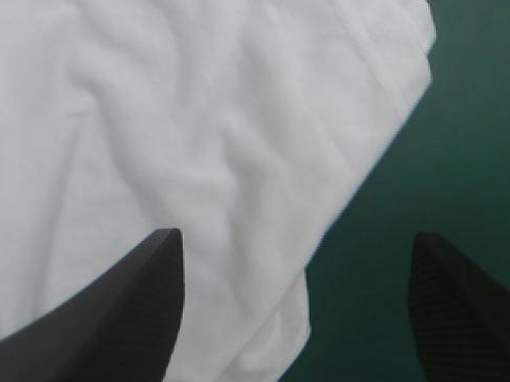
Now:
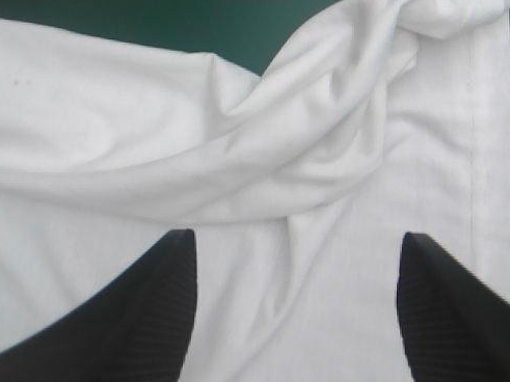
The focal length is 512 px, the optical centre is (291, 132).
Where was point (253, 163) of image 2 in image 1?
out of view
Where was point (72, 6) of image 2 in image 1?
out of view
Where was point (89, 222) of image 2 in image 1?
out of view
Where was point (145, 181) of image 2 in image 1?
out of view
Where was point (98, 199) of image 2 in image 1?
out of view
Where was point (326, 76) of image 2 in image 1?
out of view
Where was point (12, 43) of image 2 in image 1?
out of view
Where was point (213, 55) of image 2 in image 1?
out of view
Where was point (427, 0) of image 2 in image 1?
out of view
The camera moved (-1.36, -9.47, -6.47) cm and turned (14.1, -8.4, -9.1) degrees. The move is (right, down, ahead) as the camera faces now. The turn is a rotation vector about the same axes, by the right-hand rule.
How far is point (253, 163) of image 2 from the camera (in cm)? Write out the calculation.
Same point in image 1: out of view, so can't triangulate
Estimated depth: about 27.0 cm
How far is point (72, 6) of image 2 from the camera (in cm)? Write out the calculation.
Same point in image 1: out of view, so can't triangulate
Estimated depth: about 31.2 cm
